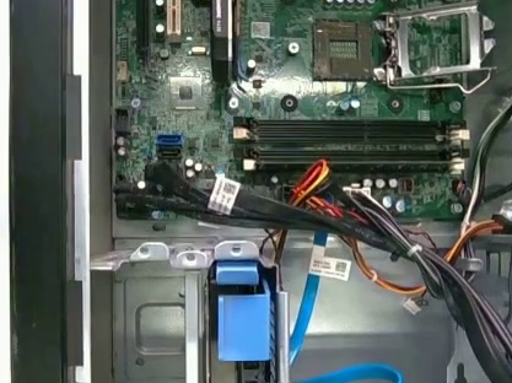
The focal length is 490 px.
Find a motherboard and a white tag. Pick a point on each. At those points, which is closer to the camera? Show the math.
Motherboard: at (284, 44), depth ≈ 33.8 cm
White tag: at (226, 188), depth ≈ 25.8 cm
Compare the depths: 25.8 < 33.8
Closer: white tag
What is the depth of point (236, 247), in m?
0.20
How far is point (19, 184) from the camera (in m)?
0.17
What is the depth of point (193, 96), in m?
0.33
